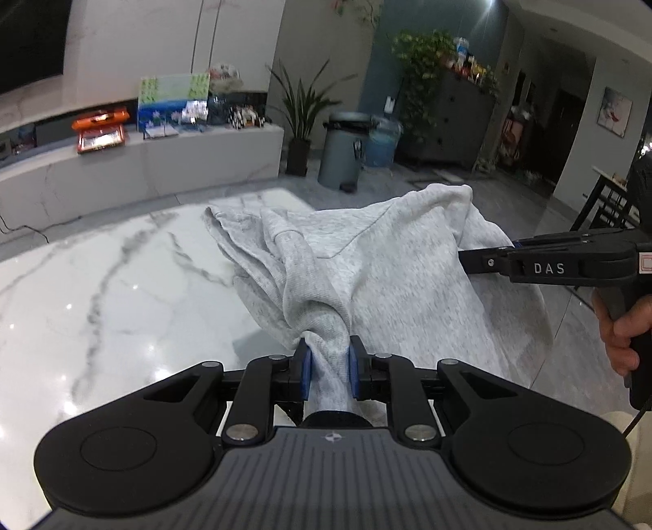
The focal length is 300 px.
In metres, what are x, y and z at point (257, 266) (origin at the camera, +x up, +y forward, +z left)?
(0.003, 0.164, 0.041)

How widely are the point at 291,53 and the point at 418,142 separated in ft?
3.82

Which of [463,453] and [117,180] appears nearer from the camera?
[463,453]

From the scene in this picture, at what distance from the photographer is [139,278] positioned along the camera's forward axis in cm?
31.2

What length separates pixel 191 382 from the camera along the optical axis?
0.08 metres

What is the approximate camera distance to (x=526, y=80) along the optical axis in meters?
2.74

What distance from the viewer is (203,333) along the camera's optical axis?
27.4cm

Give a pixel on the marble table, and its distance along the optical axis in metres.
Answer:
(102, 294), 0.276 metres

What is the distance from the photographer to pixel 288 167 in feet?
5.33

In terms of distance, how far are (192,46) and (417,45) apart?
1473mm

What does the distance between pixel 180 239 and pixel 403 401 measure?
0.40 m

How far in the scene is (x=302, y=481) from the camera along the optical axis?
4.6cm

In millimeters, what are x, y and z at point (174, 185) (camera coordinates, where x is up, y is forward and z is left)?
(398, 1252, 740)

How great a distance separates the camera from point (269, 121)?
4.884 feet

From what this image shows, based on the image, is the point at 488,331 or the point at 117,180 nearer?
the point at 488,331

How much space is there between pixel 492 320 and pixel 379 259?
0.257ft

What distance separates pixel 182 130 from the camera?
1.17 metres

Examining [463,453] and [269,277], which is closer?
[463,453]
